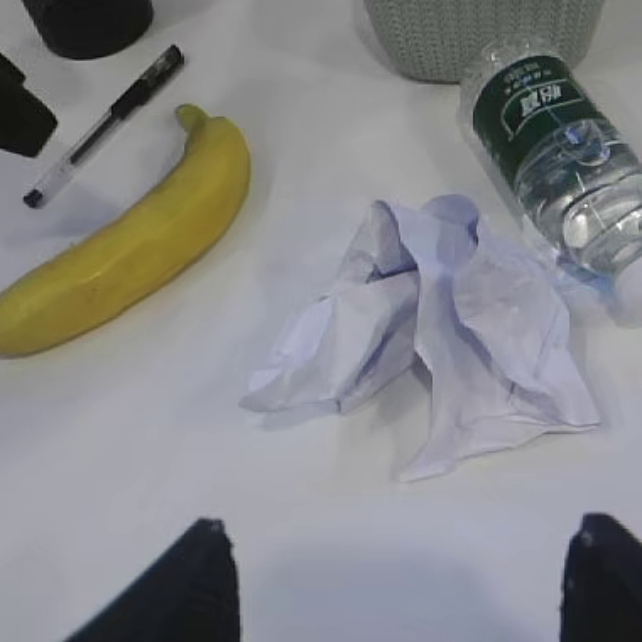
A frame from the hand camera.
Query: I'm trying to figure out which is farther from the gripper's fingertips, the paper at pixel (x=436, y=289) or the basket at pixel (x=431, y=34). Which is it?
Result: The basket.
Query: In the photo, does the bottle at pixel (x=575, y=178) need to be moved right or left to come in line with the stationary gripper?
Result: Left.
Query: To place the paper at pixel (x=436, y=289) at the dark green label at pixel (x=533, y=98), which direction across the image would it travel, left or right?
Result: Right.
